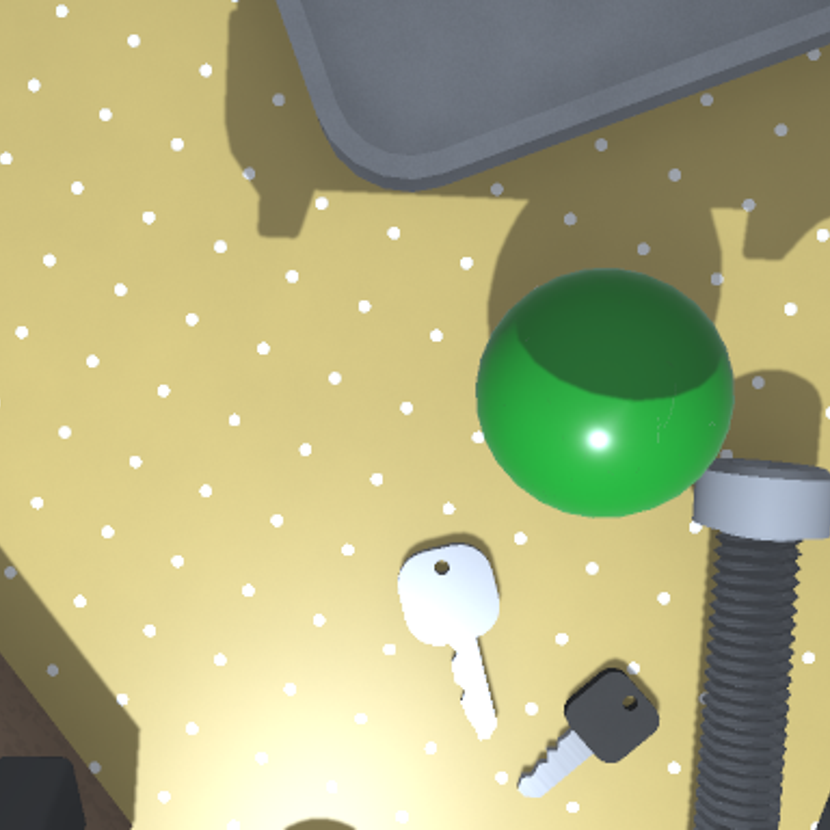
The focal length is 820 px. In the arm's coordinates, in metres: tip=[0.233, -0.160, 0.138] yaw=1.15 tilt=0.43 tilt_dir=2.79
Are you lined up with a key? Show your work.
Key: at (454, 617)
Spot straight below the gripper: (432, 584)
Offset right in the image ≈ 0.006 m
Offset up in the image ≈ -0.009 m
Image right, in the arm's axes = (cos(yaw), sin(yaw)) = (cos(1.15), sin(1.15)) = (0.408, 0.913)
Image up, in the arm's axes = (-sin(yaw), cos(yaw)) = (-0.913, 0.408)
Move = offset right × image right + offset up × image up = 0.006 × (0.408, 0.913) + (-0.009) × (-0.913, 0.408) = (0.011, 0.002) m
New position = tip + move = (0.233, -0.160) + (0.011, 0.002) = (0.244, -0.158) m
Length of the move = √(0.011² + 0.002²) = 0.011 m
Lined up (within 0.02 m)? 0.011 < 0.02, so yes
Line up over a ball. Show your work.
Ball: at (604, 392)
Spot straight below the gripper: (432, 584)
Offset right in the image ≈ 0.032 m
Offset up in the image ≈ 0.051 m
Image right, in the arm's axes = (cos(yaw), sin(yaw)) = (cos(1.15), sin(1.15)) = (0.408, 0.913)
Image up, in the arm's axes = (-sin(yaw), cos(yaw)) = (-0.913, 0.408)
Move = offset right × image right + offset up × image up = 0.032 × (0.408, 0.913) + 0.051 × (-0.913, 0.408) = (-0.034, 0.050) m
New position = tip + move = (0.233, -0.160) + (-0.034, 0.050) = (0.199, -0.110) m
Length of the move = √((-0.034)² + 0.050²) = 0.060 m
Lined up before moving (within 0.02 m)? 0.060 ≥ 0.02, so no
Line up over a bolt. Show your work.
Bolt: at (753, 630)
Spot straight below the gripper: (432, 584)
Offset right in the image ≈ 0.075 m
Offset up in the image ≈ -0.005 m
Image right, in the arm's axes = (cos(yaw), sin(yaw)) = (cos(1.15), sin(1.15)) = (0.408, 0.913)
Image up, in the arm's axes = (-sin(yaw), cos(yaw)) = (-0.913, 0.408)
Move = offset right × image right + offset up × image up = 0.075 × (0.408, 0.913) + (-0.005) × (-0.913, 0.408) = (0.035, 0.066) m
New position = tip + move = (0.233, -0.160) + (0.035, 0.066) = (0.268, -0.094) m
Length of the move = √(0.035² + 0.066²) = 0.075 m
Lined up before moving (within 0.02 m)? 0.075 ≥ 0.02, so no
